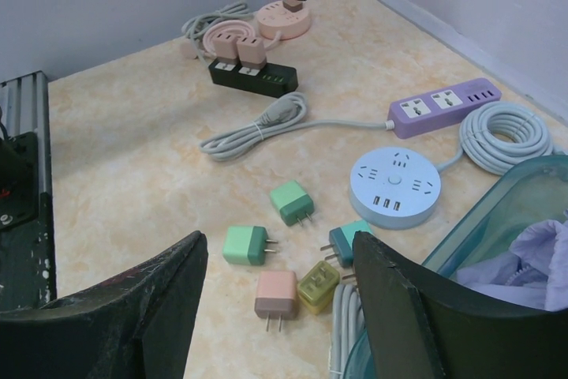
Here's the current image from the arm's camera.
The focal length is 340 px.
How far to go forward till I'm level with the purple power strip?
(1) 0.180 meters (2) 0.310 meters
2
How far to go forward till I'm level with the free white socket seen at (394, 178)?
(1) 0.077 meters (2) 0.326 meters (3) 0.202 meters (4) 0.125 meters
3
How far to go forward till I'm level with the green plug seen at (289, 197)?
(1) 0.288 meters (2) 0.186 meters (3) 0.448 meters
2
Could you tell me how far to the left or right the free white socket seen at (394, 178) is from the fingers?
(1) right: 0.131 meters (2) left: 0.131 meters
1
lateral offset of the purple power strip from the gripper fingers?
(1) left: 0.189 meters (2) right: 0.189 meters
2
